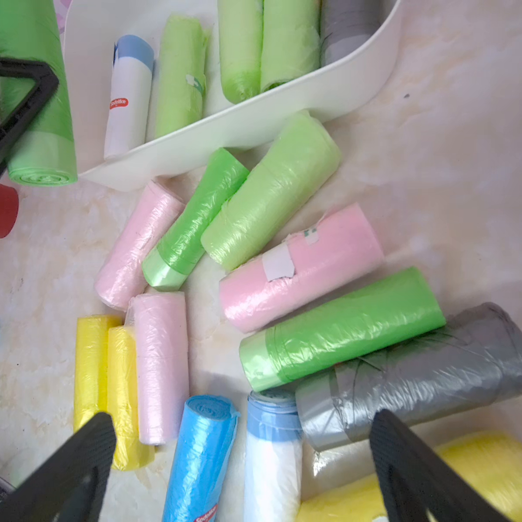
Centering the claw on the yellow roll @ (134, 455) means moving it 10.2 cm left and 19.9 cm down.
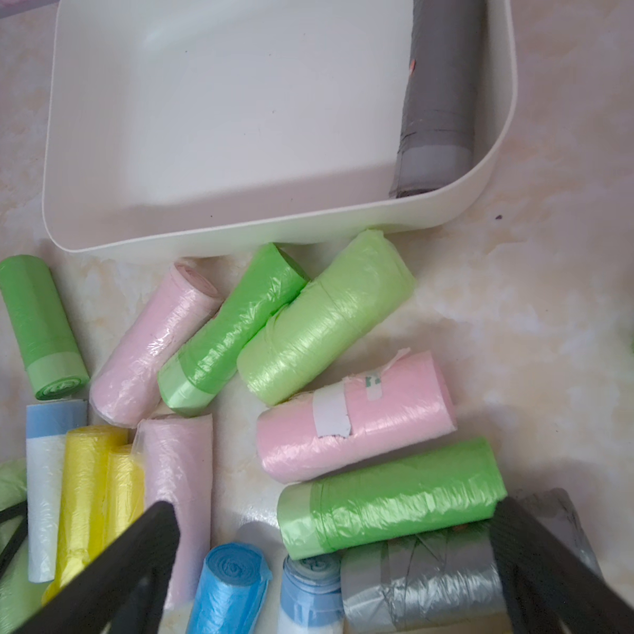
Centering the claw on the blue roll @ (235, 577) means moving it 6.8 cm left and 18.6 cm down.
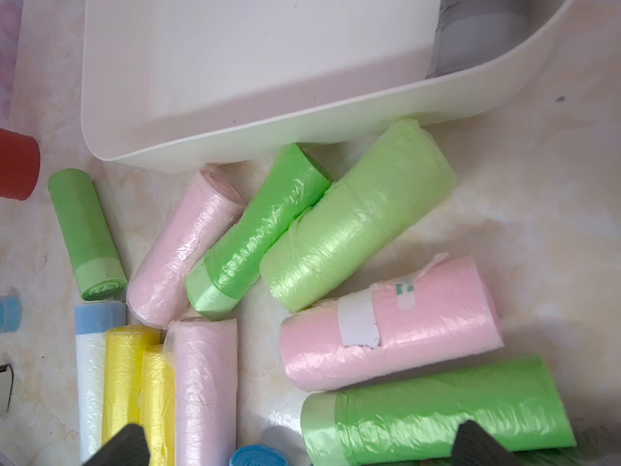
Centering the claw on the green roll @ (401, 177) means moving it 6.1 cm right and 3.3 cm up.
